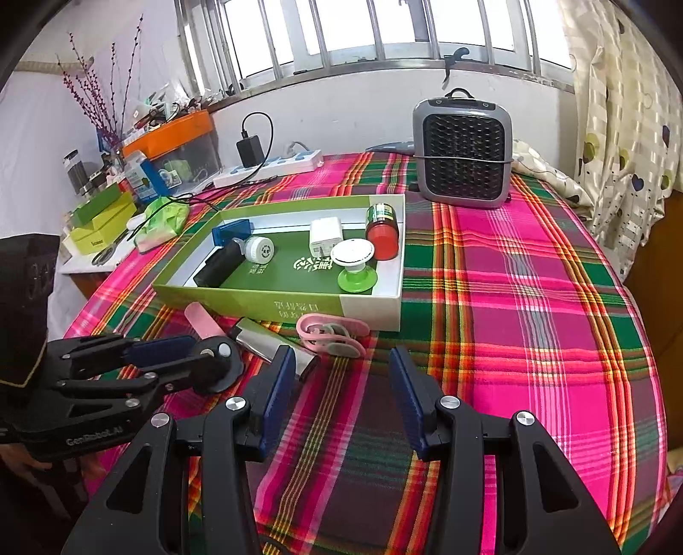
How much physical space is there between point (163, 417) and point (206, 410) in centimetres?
10.8

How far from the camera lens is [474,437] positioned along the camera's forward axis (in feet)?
0.192

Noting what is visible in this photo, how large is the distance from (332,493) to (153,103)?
36.59 inches

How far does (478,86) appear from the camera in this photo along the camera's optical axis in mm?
428

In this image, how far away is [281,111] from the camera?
1.942ft

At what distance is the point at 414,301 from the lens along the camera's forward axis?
0.638 feet

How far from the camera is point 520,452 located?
0.049m

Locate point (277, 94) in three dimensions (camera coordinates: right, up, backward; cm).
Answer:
(-16.9, 52.1, -55.6)

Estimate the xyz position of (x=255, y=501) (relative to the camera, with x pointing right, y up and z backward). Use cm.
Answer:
(-4.7, -12.1, -10.5)

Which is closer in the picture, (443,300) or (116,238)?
(443,300)

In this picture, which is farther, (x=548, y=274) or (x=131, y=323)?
(x=131, y=323)

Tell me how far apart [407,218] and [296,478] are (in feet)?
0.882

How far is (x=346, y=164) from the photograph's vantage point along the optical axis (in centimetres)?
47.2

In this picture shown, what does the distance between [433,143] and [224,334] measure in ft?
0.921

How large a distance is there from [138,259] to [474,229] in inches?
20.11

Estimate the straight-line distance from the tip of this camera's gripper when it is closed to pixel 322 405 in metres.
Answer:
0.042

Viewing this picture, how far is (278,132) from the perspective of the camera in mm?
637

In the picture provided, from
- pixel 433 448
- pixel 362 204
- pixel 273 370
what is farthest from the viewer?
pixel 362 204

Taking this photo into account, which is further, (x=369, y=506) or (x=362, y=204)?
(x=362, y=204)

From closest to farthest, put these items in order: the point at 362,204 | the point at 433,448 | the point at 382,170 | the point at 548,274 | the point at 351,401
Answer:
the point at 433,448, the point at 351,401, the point at 548,274, the point at 362,204, the point at 382,170

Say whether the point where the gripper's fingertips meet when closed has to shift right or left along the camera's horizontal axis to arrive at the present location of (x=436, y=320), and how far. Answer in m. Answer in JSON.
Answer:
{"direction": "right", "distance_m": 0.068}

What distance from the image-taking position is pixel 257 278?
248 millimetres

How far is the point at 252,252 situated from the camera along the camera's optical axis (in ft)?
0.804

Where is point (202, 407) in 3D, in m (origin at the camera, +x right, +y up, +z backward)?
(-0.098, -0.086, -0.155)

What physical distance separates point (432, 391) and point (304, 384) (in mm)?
100

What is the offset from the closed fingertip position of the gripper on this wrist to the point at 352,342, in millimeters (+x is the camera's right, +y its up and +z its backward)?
(7, 2, -31)

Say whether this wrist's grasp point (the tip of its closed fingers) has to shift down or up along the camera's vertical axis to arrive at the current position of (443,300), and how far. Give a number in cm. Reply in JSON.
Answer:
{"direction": "up", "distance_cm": 2.6}
